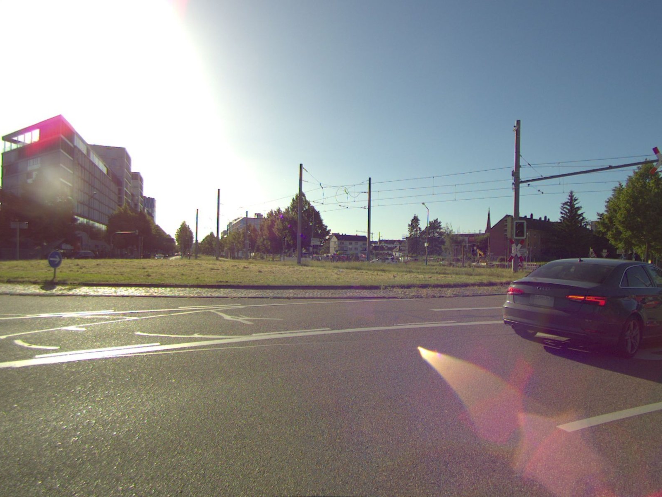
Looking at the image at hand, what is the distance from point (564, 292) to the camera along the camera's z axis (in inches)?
222

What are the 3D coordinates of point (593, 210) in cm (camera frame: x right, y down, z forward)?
(3048, -422, 4807)

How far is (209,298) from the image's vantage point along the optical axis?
1058cm

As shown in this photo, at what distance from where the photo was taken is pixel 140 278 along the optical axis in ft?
44.0

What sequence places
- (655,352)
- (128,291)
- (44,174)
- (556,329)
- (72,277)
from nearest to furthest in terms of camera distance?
(556,329)
(655,352)
(128,291)
(72,277)
(44,174)

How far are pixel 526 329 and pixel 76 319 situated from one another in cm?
775

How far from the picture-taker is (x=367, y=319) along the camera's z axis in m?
8.16

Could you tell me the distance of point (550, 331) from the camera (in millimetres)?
5628

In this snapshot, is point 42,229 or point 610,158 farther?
point 42,229

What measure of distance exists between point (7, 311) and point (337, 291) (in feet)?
26.5

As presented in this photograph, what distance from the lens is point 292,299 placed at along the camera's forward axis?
427 inches

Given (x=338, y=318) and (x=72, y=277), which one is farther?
(x=72, y=277)

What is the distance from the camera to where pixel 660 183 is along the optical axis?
145 feet

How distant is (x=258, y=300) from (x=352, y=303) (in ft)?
7.83

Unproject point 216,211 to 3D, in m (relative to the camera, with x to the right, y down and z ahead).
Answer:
(-13.93, -4.36, 49.23)

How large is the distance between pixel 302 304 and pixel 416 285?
20.1ft

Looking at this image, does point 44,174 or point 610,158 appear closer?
point 610,158

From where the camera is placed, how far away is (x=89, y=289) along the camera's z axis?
37.6 feet

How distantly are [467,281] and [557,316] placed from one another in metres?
11.7

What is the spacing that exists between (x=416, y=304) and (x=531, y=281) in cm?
477

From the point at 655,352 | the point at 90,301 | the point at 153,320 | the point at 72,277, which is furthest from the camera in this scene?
the point at 72,277

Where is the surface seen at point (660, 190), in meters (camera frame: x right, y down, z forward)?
(35.51, -5.99, 44.74)

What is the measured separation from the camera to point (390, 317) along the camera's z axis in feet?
27.9
